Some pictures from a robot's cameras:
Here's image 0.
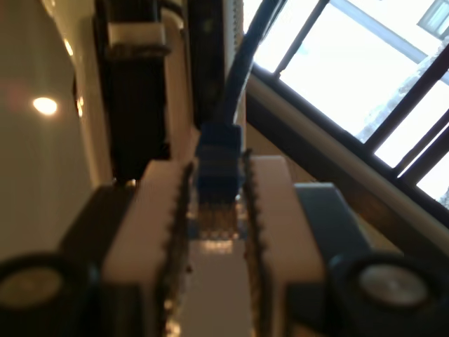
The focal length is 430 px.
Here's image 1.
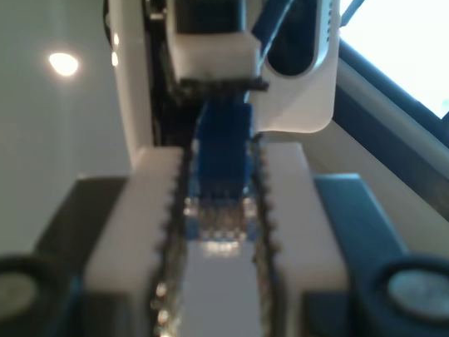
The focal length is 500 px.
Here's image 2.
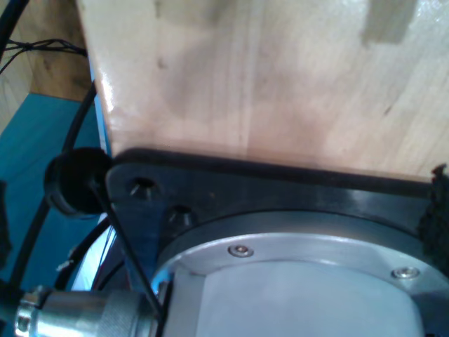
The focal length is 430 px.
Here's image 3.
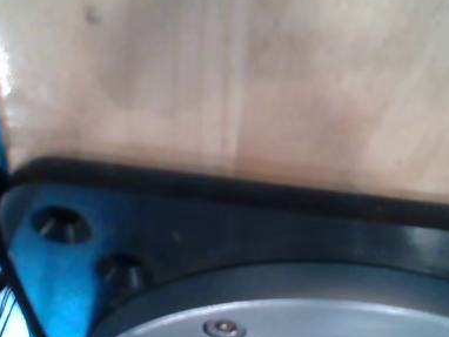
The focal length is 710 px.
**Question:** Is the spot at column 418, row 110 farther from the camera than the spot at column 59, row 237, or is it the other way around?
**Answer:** the spot at column 59, row 237

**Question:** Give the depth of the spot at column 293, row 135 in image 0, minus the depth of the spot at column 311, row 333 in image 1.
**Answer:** 2.84 metres

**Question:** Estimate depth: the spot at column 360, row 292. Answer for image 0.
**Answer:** 0.07 metres

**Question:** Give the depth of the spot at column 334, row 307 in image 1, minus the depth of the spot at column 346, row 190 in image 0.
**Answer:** -2.80 metres

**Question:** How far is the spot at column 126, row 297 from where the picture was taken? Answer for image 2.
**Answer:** 0.15 metres

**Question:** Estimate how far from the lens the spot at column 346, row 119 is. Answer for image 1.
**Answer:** 2.84 metres

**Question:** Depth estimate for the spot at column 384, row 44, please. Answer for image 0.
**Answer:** 2.75 metres

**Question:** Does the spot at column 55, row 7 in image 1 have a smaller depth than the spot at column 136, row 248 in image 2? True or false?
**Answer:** false

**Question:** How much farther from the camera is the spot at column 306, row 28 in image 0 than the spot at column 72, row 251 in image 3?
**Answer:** 2.74 metres

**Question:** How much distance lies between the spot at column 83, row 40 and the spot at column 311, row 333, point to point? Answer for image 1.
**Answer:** 2.70 metres

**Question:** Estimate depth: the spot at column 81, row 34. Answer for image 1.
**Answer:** 2.59 metres

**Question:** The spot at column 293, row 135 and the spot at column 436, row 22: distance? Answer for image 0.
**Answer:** 1.12 metres

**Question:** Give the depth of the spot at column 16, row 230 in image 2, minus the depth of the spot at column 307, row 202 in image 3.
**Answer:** 0.88 metres

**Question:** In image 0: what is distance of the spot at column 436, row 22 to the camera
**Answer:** 2.71 metres

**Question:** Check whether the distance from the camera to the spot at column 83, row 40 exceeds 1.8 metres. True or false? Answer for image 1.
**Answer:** true

